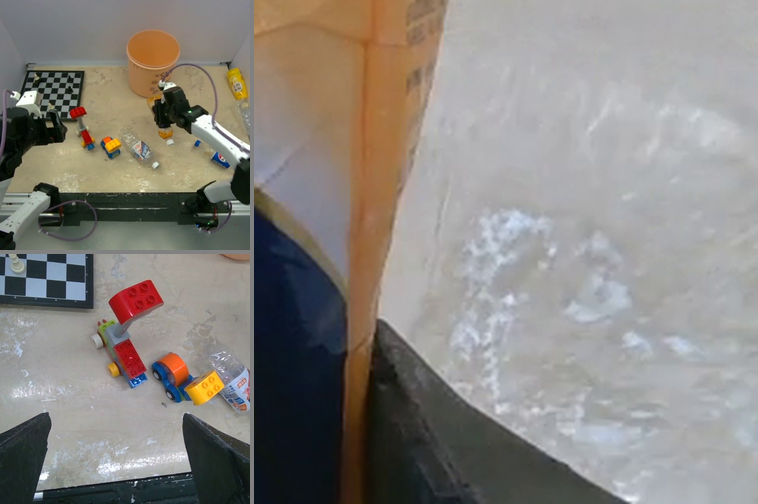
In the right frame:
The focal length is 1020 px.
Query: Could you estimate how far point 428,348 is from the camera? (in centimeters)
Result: approx. 28.8 cm
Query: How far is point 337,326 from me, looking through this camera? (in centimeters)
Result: approx. 11.5 cm
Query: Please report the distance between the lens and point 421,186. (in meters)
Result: approx. 0.280 m
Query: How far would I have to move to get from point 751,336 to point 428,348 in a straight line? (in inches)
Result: approx. 3.4 in
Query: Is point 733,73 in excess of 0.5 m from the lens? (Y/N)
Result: N
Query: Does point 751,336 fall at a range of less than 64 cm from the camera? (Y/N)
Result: Y
